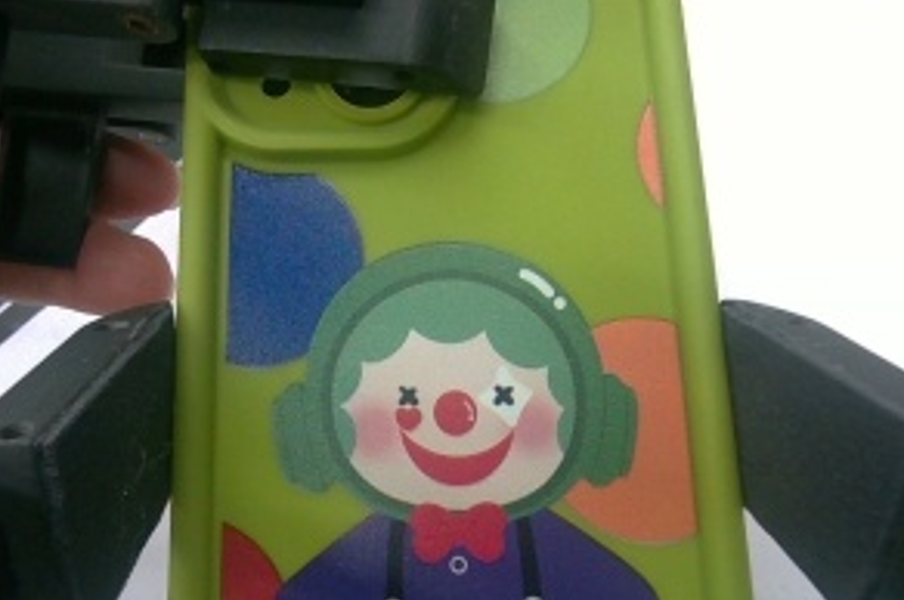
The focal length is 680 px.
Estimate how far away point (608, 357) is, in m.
0.09
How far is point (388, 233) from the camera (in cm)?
8.9
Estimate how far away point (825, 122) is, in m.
0.23
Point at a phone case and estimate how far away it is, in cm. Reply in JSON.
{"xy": [462, 552], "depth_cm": 7.9}
